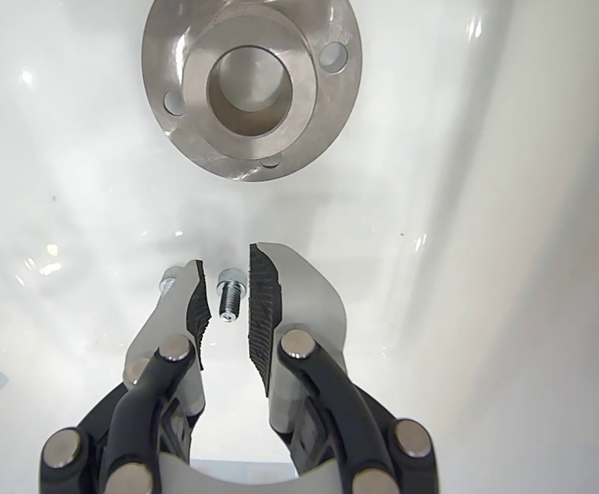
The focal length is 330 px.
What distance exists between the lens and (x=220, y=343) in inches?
6.47

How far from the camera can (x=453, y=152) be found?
0.355ft

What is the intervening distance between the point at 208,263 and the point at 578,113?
13.2 cm

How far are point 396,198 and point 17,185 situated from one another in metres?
0.135

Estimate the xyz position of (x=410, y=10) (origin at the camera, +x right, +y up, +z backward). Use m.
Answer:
(0.027, 0.058, -0.086)

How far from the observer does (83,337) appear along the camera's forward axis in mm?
158

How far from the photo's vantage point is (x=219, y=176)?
10.0 centimetres

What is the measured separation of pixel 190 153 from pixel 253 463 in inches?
10.76

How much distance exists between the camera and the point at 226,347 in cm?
16.6

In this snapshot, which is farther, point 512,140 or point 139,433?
point 512,140

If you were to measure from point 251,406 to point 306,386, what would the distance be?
6.02 inches

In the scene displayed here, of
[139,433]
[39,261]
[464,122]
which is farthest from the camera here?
[39,261]

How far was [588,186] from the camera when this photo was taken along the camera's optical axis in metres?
0.114

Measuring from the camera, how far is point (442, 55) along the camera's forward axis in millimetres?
92

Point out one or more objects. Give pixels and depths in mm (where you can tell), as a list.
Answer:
- round steel flange (251, 68): 90 mm
- small silver bolt (228, 299): 123 mm
- clear plastic bin (551, 262)

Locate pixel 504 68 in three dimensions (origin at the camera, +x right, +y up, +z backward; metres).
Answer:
(0.055, 0.048, -0.095)

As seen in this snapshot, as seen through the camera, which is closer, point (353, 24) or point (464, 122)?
point (353, 24)

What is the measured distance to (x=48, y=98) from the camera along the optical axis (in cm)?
9.1
